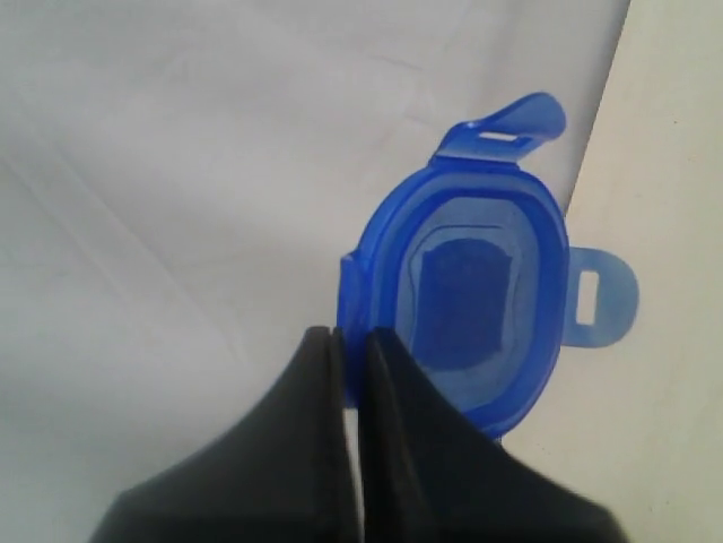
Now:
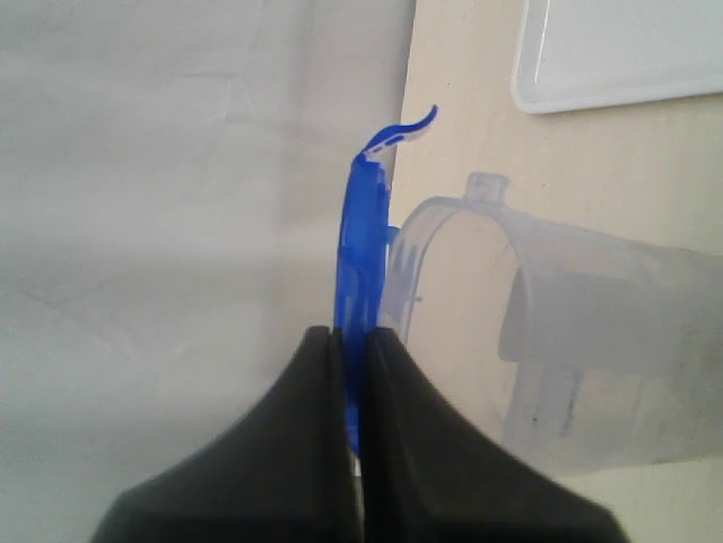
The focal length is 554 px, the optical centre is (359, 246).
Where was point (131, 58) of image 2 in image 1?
[326, 23]
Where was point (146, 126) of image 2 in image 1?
[322, 96]
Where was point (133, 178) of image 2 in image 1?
[294, 148]
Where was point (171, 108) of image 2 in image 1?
[351, 85]
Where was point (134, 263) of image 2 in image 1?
[270, 243]
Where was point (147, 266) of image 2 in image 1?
[282, 250]
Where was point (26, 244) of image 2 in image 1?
[162, 190]
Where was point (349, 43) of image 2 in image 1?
[543, 69]
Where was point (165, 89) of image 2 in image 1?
[351, 64]
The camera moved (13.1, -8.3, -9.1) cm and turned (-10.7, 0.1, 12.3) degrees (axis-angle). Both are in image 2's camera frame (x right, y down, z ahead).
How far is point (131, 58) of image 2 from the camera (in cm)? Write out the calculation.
In image 1: (326, 23)
Lens distortion: small
Corrected for the turn = (326, 23) rotated by (10.7, -0.1, -12.3) degrees = (258, -94)
Disparity in y = -94 - 58 = -152 px
Pixels from centre = -94 - 246 = -340 px
Depth = (focal length * move down - pixels from centre * move ahead) / disparity = (554 * (-8.3) - (-340) * (-9.1)) / (-152) = (-4598.2 - 3094) / (-152) = -7692.2 / (-152) = 50.6 cm
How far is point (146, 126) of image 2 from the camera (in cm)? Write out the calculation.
In image 1: (322, 96)
Lens distortion: small
Corrected for the turn = (322, 96) rotated by (10.7, -0.1, -12.3) degrees = (273, -9)
Disparity in y = -9 - 126 = -135 px
Pixels from centre = -9 - 246 = -255 px
Depth = (focal length * move down - pixels from centre * move ahead) / disparity = (554 * (-8.3) - (-255) * (-9.1)) / (-135) = (-4598.2 - 2320.5) / (-135) = -6918.7 / (-135) = 51.2 cm
